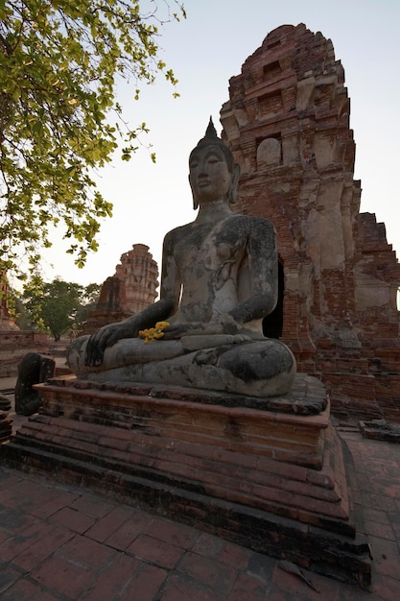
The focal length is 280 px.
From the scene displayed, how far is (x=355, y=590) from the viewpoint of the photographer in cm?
135

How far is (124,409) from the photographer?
94.0 inches

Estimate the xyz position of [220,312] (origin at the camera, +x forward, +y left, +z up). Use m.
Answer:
(2.86, -0.21, -0.12)

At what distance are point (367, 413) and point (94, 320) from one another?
7.98 m

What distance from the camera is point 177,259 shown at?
3354 millimetres

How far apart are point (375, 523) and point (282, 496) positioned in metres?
0.81

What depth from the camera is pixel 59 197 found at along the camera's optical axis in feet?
14.4

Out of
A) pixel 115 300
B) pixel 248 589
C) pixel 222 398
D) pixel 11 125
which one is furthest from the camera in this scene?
pixel 115 300

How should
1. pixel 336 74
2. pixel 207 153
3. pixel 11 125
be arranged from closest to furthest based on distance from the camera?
pixel 207 153 → pixel 11 125 → pixel 336 74

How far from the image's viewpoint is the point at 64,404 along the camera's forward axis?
2.72 meters

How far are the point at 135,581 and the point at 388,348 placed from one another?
6.70 metres

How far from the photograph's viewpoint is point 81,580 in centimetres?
133

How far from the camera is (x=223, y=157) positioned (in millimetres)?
3328

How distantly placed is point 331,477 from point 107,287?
8.99 meters

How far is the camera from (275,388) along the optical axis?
81.3 inches

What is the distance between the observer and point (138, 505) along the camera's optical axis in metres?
1.90

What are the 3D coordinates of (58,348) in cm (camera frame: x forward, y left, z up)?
(2116, 1083, -372)

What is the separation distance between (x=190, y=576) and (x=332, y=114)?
8928mm

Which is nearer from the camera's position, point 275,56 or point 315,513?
point 315,513

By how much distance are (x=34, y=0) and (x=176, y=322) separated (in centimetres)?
322

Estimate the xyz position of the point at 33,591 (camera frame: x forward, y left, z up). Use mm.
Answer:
(1265, 767, -1337)

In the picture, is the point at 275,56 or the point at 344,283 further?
the point at 275,56

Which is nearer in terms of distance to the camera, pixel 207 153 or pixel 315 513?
pixel 315 513
